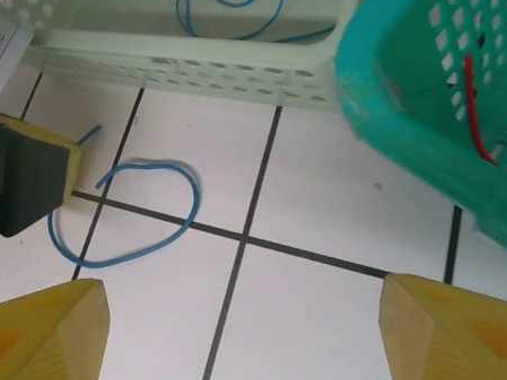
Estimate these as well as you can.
Query: I'd like the distance from the camera to the teal basket at <403, 121>. Answer in millimeters. Answer in a sentence.
Result: From the lens, the teal basket at <403, 121> is about 125 millimeters away.
Query: Lateral shift needed to align the end effector with the teal basket at <403, 121>? Answer in millimeters. Answer in a sentence.
Result: The off-center distance of the teal basket at <403, 121> from the gripper centerline is 45 millimeters to the right.
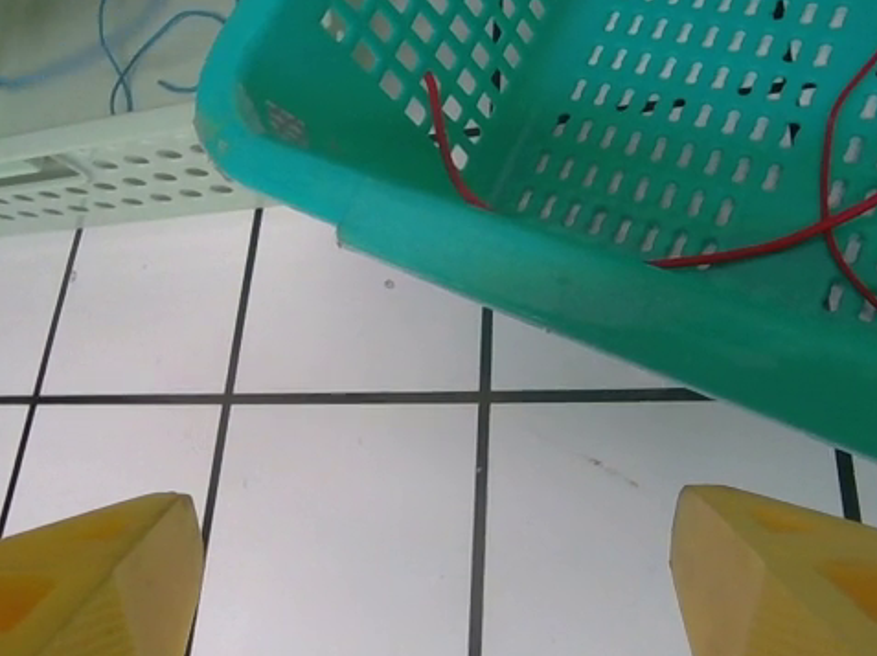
Query: I'd like the distance from the camera to the teal basket at <385, 206>. Answer in millimeters. Answer in a sentence.
Result: From the lens, the teal basket at <385, 206> is about 147 millimeters away.
Query: Lateral shift needed to align the end effector with the teal basket at <385, 206>? Answer in millimeters. Answer in a sentence.
Result: The off-center distance of the teal basket at <385, 206> from the gripper centerline is 9 millimeters to the left.
